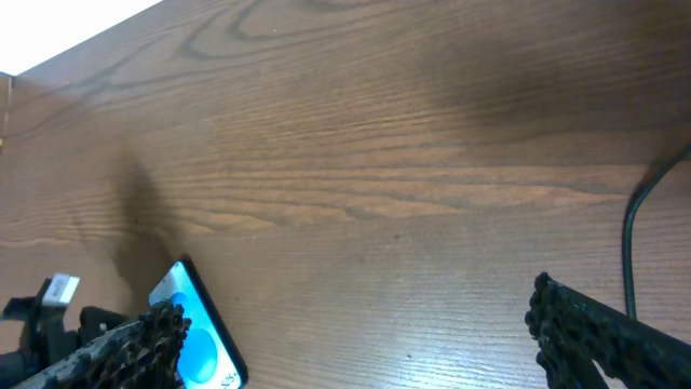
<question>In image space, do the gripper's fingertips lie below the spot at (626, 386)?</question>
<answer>No.</answer>
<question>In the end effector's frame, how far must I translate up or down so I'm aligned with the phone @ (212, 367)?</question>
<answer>You'd move 0.235 m down.</answer>
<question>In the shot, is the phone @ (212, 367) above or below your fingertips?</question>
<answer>In the shot, the phone @ (212, 367) is below the fingertips.</answer>
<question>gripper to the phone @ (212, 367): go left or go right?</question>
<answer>Looks like left.</answer>
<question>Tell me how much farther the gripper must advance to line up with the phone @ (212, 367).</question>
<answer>Approx. 0.173 m.</answer>
